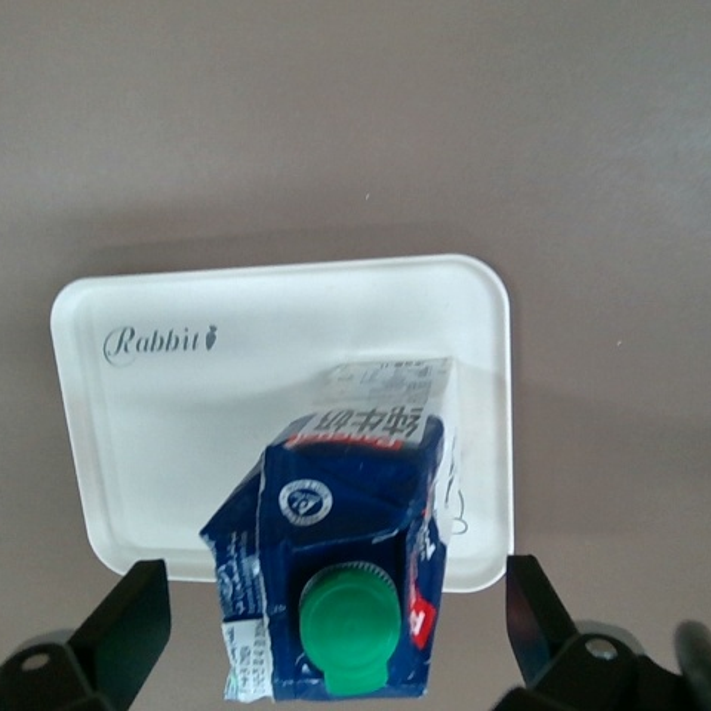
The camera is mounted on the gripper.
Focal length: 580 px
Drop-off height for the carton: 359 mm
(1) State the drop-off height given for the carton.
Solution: The drop-off height for the carton is 359 mm.
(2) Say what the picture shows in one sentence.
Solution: A blue and white milk carton with a green cap stands over a white tray on a plain brownish-grey surface, with black gripper fingers at the bottom corners.
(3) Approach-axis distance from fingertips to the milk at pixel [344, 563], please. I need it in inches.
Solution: 0.5 inches.
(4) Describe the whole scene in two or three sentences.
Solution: A white rectangular tray with rounded corners and the word "Rabbit" printed on it lies on a plain brownish-grey surface. A blue and white carton with a green screw cap is in front of the camera, covering part of the tray. Two black gripper fingers reach in from the bottom left and bottom right.
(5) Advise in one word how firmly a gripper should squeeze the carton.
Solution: Gently
